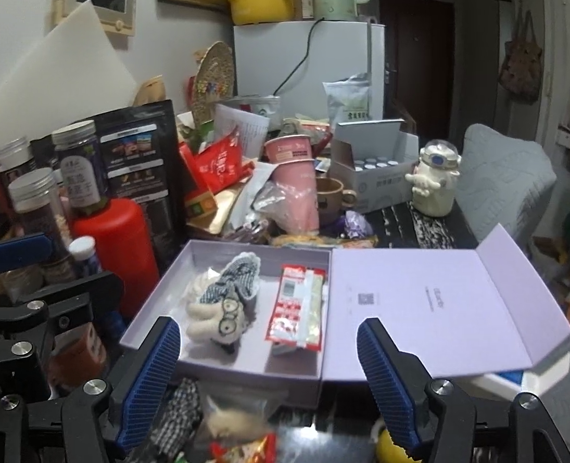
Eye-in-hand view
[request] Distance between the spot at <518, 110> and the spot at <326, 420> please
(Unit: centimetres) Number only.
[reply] 245.7
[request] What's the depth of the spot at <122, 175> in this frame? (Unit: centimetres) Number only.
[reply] 42.8
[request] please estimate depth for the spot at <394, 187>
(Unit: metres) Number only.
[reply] 0.692
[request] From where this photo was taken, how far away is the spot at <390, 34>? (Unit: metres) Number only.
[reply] 3.109
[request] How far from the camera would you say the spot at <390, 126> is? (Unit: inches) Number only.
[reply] 27.6
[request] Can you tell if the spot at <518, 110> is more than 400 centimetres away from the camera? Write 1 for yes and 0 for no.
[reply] 0
